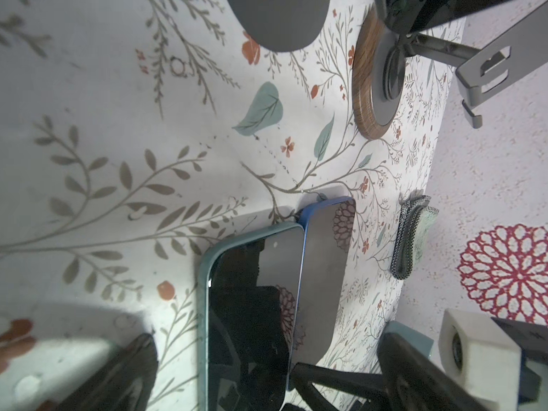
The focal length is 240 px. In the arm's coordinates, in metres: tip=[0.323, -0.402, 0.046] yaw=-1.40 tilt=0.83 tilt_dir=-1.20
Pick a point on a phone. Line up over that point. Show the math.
Phone: pixel (250, 267)
Going straight down, the gripper lands at: (236, 313)
Gap right in the image ≈ 0.010 m
Gap up in the image ≈ 0.018 m
Image right, in the arm's axes = (cos(yaw), sin(yaw)) = (cos(-1.40), sin(-1.40)) = (0.170, -0.985)
Image up, in the arm's axes = (-sin(yaw), cos(yaw)) = (0.985, 0.170)
Move = gap right * image right + gap up * image up = 0.010 * (0.170, -0.985) + 0.018 * (0.985, 0.170) = (0.019, -0.007) m
Target = tip + move = (0.323, -0.402) + (0.019, -0.007) = (0.342, -0.409) m
Distance to move = sqrt(0.019^2 + (-0.007)^2) = 0.02025 m
Lined up before the move (within 0.02 m)? 0.02025 >= 0.02, so no
